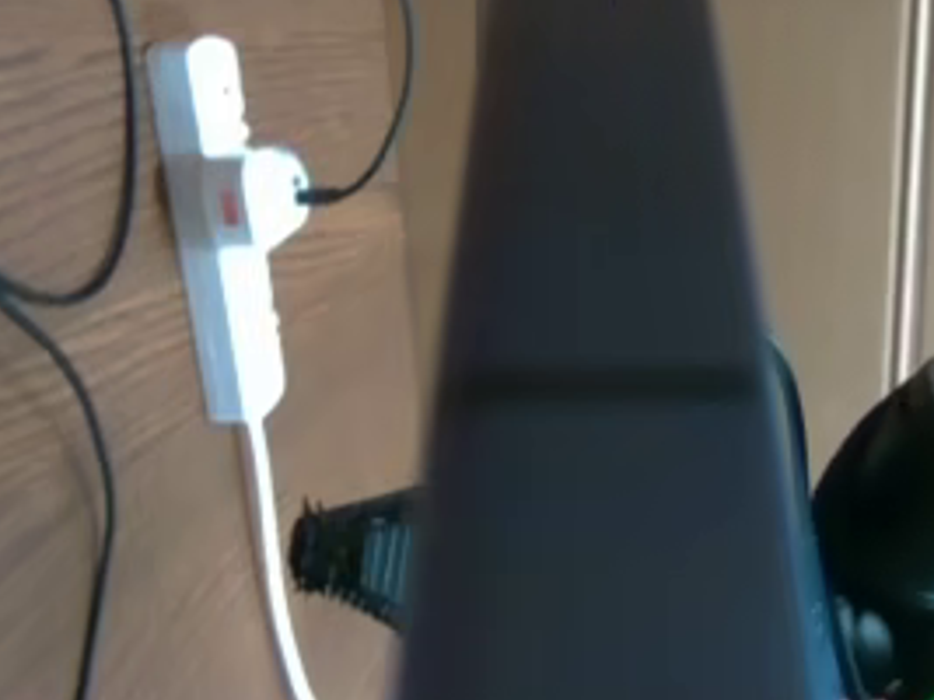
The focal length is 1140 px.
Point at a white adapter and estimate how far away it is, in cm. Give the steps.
Position in the image: (232, 180)
Edge pixels: (211, 35), (275, 404)
Span in pixels = sqrt((275 - 211)**2 + (404 - 35)**2) = 375 px
True span ~ 20.5 cm
Distance = focal length * true span / span in pixels = 1140 * 20.5 / 375 = 62.3 cm
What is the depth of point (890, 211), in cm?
94.5
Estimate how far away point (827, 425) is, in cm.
100.6
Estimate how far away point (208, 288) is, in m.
0.614
